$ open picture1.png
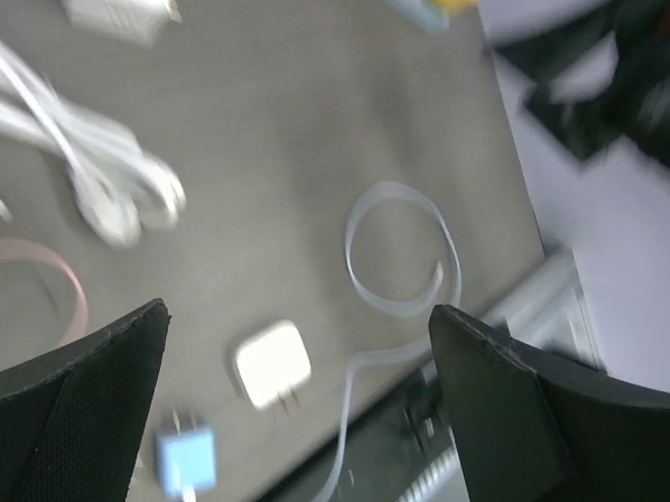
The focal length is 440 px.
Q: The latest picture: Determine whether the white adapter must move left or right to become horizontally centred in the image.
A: right
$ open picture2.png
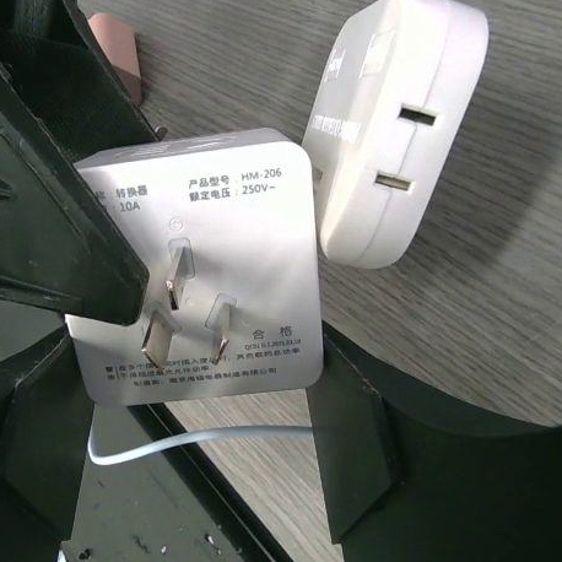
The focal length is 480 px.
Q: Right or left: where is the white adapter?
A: right
